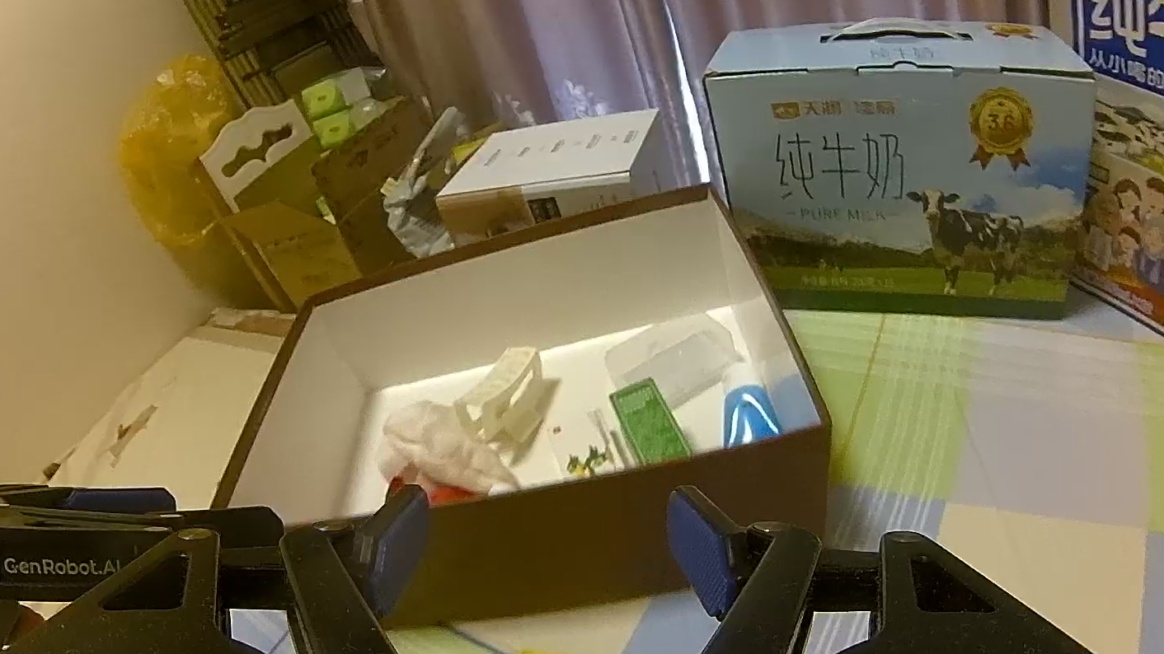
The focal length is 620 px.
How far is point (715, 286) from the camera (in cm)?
48.3
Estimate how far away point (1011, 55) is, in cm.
27.8
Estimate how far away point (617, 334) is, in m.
0.513
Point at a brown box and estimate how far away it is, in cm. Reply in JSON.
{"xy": [565, 288], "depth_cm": 48.7}
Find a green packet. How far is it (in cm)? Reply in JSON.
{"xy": [653, 433], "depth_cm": 34.9}
